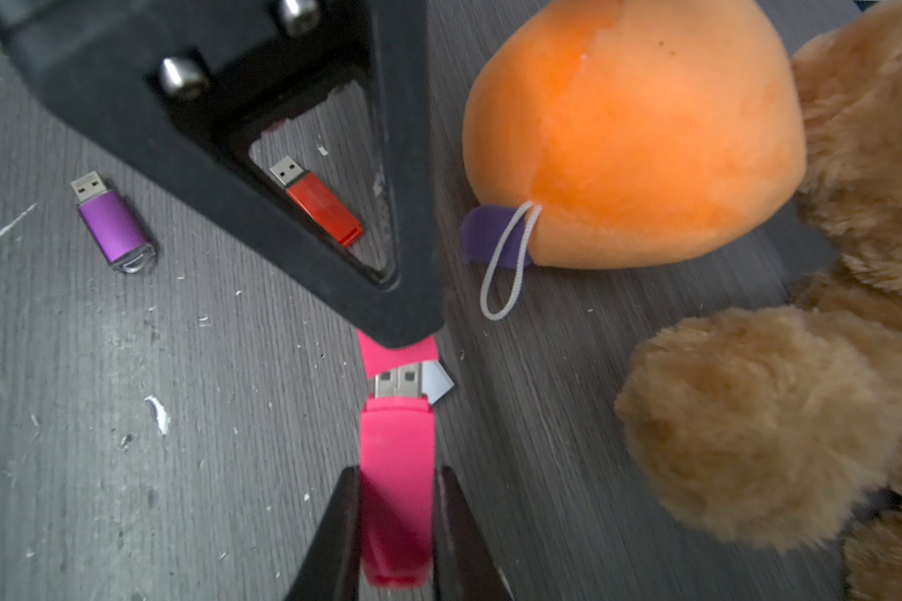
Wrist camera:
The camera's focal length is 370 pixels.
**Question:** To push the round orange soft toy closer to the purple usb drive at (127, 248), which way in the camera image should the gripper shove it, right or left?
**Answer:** left

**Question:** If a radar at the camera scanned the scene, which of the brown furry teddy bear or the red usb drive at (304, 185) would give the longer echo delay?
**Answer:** the red usb drive

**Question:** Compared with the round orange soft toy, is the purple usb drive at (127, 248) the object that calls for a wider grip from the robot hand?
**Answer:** no

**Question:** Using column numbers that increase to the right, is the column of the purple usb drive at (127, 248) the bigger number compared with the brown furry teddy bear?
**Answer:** no

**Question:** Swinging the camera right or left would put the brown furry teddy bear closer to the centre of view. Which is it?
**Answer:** right

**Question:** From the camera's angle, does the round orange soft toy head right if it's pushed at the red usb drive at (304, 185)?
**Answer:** no

